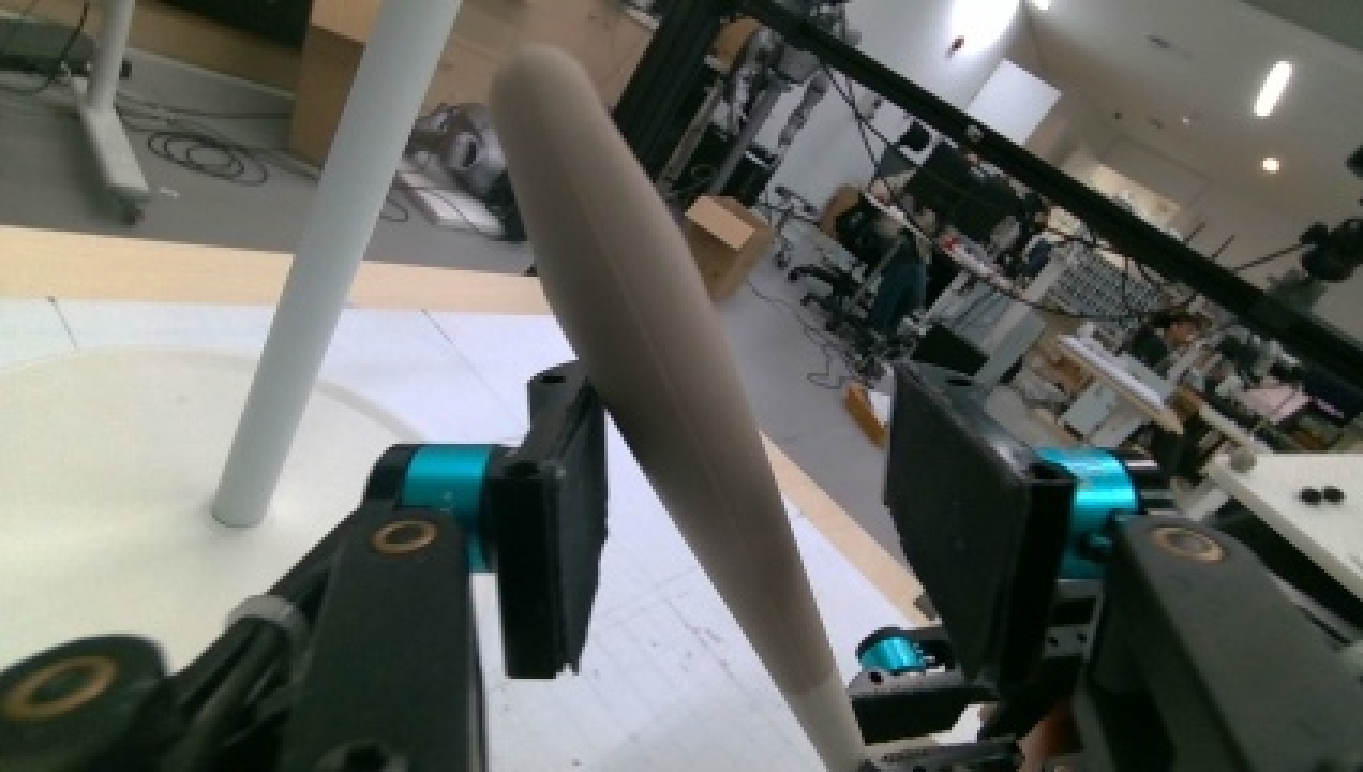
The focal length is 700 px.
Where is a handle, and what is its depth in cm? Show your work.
Pixel: (644, 339)
Edges: (628, 439), (740, 383)
Apparent size = √((740 - 628)² + (439 - 383)²) = 125 px
True size ≈ 1.6 cm
Distance from the camera = focal length · true size / apparent size = 700 · 1.6 / 125 = 9.0 cm
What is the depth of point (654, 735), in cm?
30.8
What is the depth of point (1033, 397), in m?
4.561
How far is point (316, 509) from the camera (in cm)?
29.4
